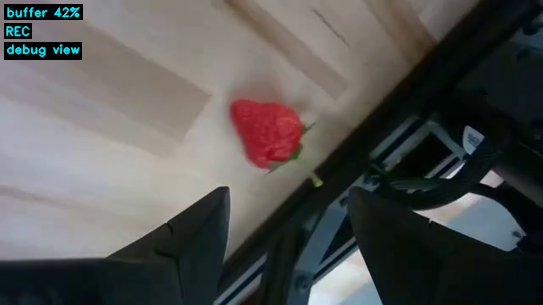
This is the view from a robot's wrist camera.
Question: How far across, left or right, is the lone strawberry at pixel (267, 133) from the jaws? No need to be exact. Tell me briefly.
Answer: 1cm left.

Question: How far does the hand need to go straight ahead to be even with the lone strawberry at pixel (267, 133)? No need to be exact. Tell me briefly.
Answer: The lone strawberry at pixel (267, 133): 2cm.

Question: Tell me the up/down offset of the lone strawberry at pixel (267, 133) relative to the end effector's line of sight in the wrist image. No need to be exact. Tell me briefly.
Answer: You need 2cm up.

